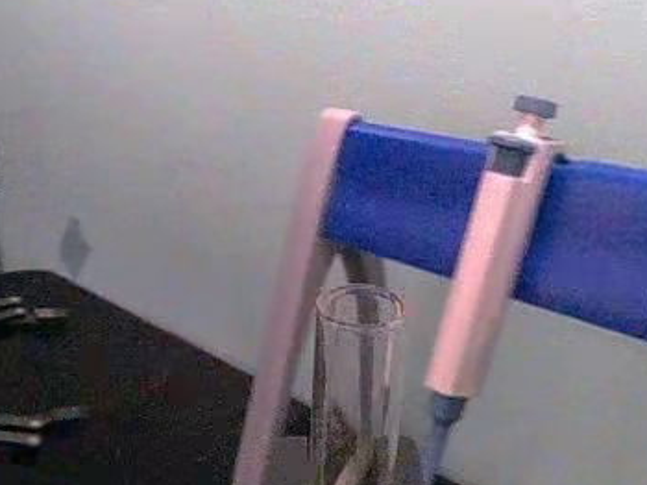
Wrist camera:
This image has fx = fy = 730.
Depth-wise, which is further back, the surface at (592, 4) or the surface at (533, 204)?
surface at (592, 4)
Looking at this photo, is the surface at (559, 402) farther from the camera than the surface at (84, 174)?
No.
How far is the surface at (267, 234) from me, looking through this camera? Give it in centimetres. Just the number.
63.2
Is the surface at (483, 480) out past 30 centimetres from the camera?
Yes.
